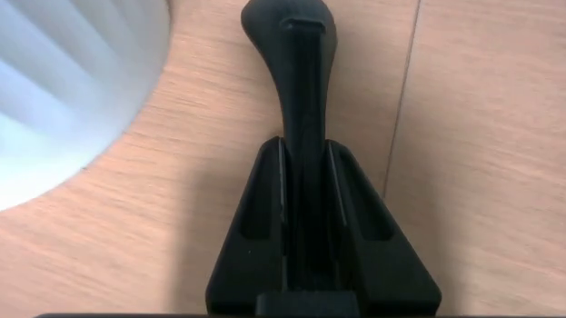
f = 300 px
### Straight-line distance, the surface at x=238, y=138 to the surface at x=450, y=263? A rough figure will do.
4 in

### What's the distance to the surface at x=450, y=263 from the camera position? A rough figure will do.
5 in

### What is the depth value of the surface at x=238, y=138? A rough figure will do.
5 in

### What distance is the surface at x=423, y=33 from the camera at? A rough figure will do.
6 in

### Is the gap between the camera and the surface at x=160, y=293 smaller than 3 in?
nope

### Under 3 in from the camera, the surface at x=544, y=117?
nope

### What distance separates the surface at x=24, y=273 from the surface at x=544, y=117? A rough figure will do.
9 in

